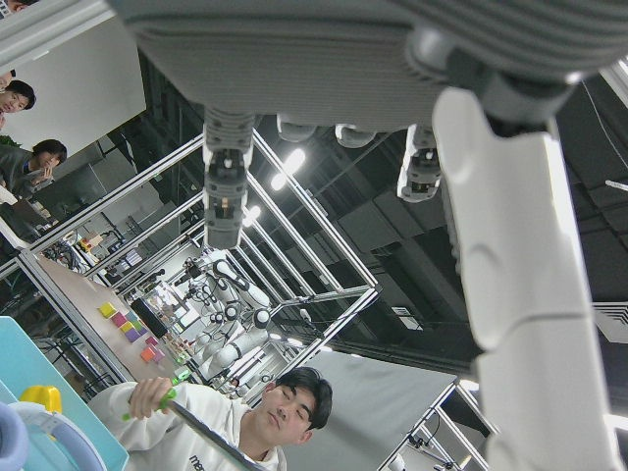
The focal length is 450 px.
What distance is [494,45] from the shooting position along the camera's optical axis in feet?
0.22

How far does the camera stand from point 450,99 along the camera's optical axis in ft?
0.27

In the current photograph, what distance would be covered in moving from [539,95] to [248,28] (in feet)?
0.16

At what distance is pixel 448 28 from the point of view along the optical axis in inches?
2.70

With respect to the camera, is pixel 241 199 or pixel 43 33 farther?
pixel 43 33

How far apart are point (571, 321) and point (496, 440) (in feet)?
0.09

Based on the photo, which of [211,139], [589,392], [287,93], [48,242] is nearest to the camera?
[589,392]

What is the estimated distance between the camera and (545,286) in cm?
7.4

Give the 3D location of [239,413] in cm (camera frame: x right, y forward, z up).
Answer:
(-23.0, 137.7, -54.7)

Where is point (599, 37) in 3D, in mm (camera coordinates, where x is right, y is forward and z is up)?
(42, 67, 29)

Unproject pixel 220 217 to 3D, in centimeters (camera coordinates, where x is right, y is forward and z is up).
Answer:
(-4.1, 19.5, 0.7)

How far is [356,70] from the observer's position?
0.09 m

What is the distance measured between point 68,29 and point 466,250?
0.50m

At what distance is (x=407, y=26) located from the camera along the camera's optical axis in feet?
0.25

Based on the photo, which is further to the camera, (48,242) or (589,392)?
(48,242)

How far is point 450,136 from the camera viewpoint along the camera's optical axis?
0.277 ft

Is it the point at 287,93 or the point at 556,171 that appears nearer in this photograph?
the point at 556,171

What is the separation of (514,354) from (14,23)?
528 mm

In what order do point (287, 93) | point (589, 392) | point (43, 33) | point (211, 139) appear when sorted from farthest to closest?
point (43, 33) → point (211, 139) → point (287, 93) → point (589, 392)

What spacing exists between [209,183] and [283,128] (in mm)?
38

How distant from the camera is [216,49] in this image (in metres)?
0.08

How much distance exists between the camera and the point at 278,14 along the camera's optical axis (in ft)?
0.25
